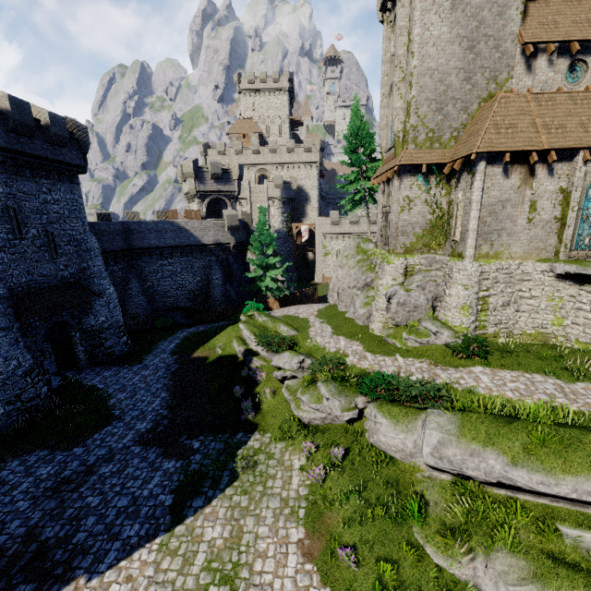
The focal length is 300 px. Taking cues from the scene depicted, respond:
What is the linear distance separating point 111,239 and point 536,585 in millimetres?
32144

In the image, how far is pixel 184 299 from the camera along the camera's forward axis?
32.6 m

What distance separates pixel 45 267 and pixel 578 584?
26678 millimetres

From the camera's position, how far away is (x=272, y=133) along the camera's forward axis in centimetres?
6184

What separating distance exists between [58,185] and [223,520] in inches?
881

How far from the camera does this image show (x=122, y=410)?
1669cm

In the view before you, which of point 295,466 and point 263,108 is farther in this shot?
point 263,108

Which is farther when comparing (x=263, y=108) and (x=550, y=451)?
(x=263, y=108)

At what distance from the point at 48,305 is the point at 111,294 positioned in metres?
5.65

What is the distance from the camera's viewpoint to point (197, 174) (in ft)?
111

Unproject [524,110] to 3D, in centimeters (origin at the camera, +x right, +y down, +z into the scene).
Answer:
(1217, -982, 1567)

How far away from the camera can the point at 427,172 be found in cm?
1853

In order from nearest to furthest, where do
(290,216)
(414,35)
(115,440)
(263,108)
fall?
(115,440), (414,35), (290,216), (263,108)

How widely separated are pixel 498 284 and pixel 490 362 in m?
4.85

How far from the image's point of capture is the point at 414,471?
10828 mm

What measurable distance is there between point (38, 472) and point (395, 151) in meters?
25.4

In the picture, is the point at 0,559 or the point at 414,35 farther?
the point at 414,35

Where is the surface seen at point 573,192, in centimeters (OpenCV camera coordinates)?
(1449, -536, 1538)

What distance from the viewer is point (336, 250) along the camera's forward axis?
162ft

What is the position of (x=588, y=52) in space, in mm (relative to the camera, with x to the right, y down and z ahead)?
(16542, -13728, 16672)

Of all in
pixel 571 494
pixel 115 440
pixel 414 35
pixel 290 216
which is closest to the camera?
pixel 571 494

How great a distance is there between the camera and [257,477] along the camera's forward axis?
11641 millimetres

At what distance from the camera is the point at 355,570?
27.5 feet
